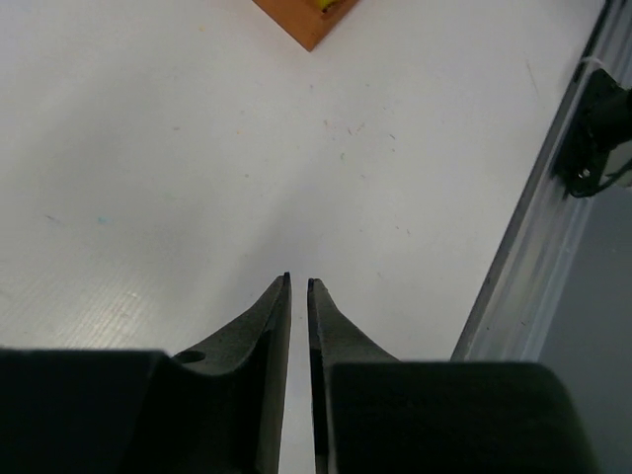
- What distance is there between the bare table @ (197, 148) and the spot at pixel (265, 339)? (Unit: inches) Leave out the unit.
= 11.9
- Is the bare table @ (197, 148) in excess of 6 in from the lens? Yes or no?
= yes
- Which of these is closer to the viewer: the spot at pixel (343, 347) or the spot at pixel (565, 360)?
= spot at pixel (343, 347)
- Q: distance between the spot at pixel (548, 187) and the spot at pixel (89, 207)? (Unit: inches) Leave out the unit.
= 20.5
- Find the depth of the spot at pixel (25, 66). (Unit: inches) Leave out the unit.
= 12.5
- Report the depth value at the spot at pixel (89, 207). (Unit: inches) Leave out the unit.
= 12.4
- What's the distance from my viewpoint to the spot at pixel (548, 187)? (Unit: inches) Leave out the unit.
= 19.5
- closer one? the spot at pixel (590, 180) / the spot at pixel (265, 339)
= spot at pixel (265, 339)
